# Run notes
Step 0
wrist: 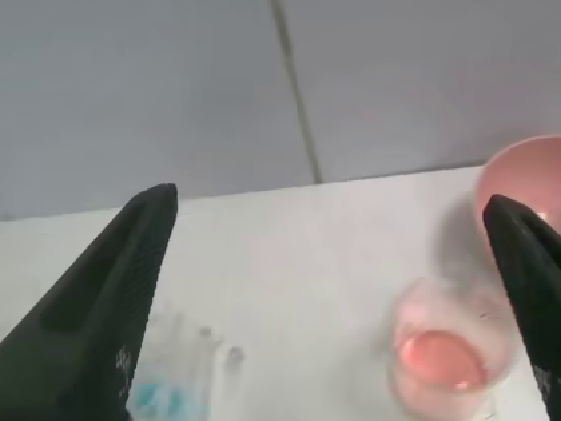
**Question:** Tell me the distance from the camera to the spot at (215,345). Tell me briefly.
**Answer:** Maybe 396 millimetres.

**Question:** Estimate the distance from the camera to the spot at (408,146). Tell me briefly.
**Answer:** 433 millimetres, roughly.

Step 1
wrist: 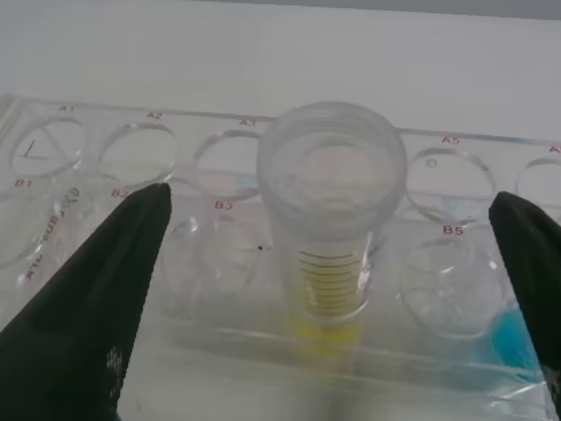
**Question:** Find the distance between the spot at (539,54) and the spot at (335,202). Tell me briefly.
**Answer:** Approximately 259 millimetres.

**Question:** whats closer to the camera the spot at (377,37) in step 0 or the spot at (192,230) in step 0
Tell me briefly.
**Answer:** The spot at (377,37) in step 0.

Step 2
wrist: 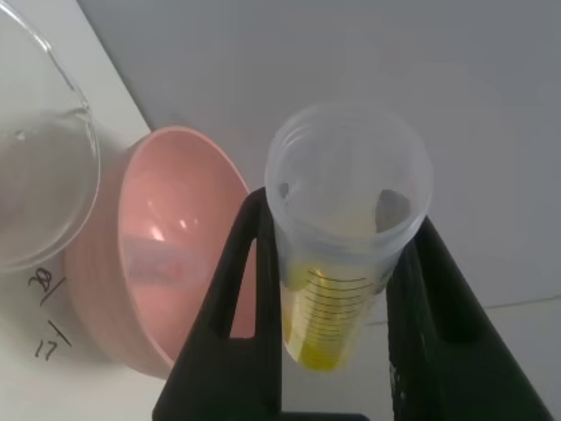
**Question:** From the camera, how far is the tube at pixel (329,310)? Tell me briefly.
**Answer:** The tube at pixel (329,310) sits about 113 millimetres away.

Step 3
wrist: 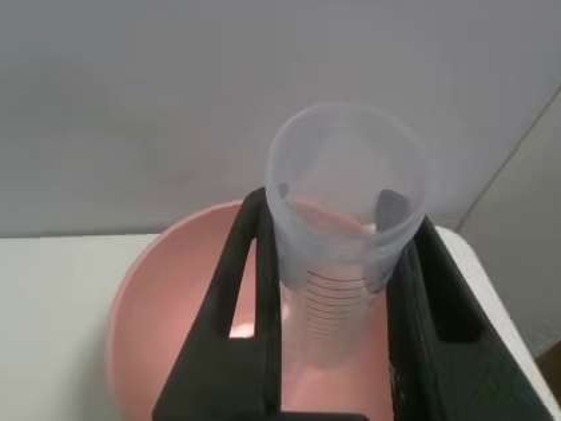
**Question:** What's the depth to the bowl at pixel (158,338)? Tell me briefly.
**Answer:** Around 197 millimetres.

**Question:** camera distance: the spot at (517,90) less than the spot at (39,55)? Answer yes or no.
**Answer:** No.

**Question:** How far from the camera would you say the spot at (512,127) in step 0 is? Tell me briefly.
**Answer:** About 411 millimetres.

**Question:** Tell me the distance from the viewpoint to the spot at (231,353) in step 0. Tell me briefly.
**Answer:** It's roughly 388 millimetres from the lens.

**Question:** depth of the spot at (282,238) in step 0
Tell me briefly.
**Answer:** 447 millimetres, roughly.

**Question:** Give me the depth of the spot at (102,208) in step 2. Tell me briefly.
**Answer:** 200 millimetres from the camera.

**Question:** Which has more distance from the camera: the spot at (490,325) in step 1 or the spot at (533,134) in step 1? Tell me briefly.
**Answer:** The spot at (533,134) in step 1 sits farther back.

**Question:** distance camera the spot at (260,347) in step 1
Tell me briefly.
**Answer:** It's roughly 189 millimetres from the lens.

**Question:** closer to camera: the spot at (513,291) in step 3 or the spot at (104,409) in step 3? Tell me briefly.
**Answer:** The spot at (104,409) in step 3 is nearer.

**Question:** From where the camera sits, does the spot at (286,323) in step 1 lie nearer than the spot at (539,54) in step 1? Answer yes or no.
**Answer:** Yes.

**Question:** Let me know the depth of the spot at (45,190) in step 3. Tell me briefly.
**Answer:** Roughly 252 millimetres from the viewpoint.

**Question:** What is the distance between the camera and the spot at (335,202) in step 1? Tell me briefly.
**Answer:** Looks like 90 millimetres.

